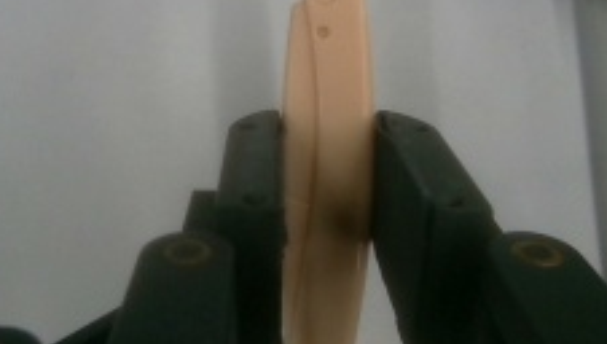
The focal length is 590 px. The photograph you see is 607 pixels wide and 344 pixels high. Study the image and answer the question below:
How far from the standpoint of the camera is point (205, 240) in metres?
0.07

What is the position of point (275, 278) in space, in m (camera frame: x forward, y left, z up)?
(0.072, 0.003, -0.013)

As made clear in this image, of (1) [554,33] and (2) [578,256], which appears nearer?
(2) [578,256]

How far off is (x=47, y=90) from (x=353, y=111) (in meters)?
0.09

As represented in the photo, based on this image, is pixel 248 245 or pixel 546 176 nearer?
pixel 248 245

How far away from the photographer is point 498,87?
0.501ft

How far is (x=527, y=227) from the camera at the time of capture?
154 millimetres

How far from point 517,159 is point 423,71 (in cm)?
3.3

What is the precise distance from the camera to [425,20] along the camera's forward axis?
0.15m

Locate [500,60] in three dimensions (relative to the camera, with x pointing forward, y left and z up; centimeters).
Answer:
(15.3, -5.1, 2.9)

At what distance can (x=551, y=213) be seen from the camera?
15.5 centimetres

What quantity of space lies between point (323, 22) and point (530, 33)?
3.67 inches

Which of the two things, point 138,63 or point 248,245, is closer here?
point 248,245

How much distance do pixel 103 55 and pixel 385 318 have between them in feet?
0.32

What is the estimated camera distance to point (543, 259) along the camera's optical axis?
68 millimetres

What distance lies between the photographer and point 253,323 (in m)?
0.07

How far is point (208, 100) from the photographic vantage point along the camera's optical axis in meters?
0.14

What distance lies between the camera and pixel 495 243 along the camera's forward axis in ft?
0.23

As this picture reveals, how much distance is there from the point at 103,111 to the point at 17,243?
3.8cm

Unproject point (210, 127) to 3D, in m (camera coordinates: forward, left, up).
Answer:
(0.145, 0.023, 0.011)

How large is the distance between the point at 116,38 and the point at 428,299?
105mm
